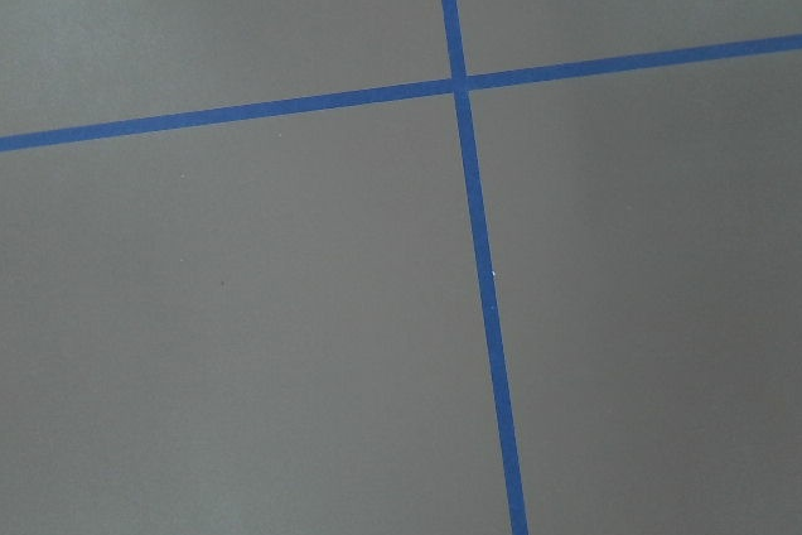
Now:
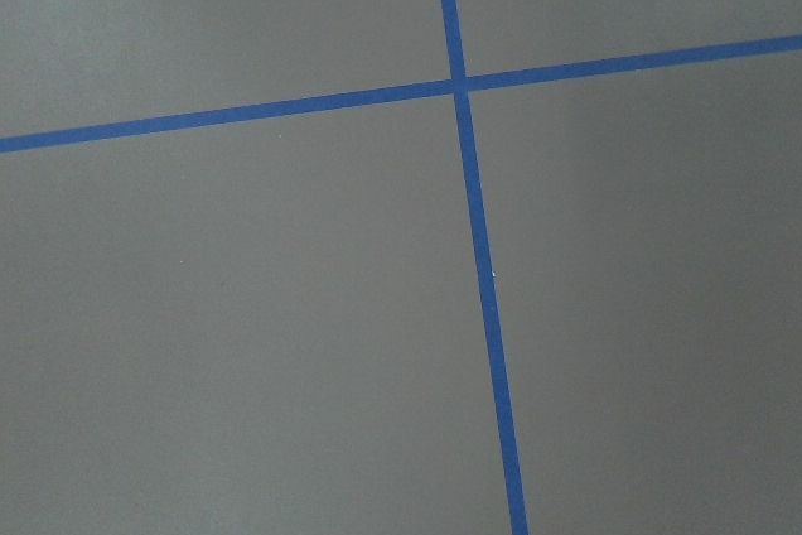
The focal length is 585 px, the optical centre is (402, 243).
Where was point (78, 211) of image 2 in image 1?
[78, 210]
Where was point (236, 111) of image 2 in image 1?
[236, 110]
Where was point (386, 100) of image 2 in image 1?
[386, 99]
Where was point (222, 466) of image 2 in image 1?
[222, 465]
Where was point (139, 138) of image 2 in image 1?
[139, 137]
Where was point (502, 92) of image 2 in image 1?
[502, 91]
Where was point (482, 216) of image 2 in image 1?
[482, 215]
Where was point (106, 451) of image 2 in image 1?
[106, 450]
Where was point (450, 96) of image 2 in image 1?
[450, 95]
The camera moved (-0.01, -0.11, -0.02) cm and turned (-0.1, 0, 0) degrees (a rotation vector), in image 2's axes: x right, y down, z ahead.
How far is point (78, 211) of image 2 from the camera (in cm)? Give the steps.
Same point in image 1: (78, 210)
Lens distortion: small
Corrected for the turn = (78, 210) rotated by (0.1, 0, 0) degrees = (78, 209)
Shift in y = 209 - 211 = -2 px, too small to triangulate
Depth: about 40.1 cm
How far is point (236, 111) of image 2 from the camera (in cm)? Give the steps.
Same point in image 1: (236, 110)
Lens distortion: small
Corrected for the turn = (236, 110) rotated by (0.1, 0, 0) degrees = (236, 109)
Shift in y = 109 - 111 = -2 px, too small to triangulate
Depth: about 40.1 cm
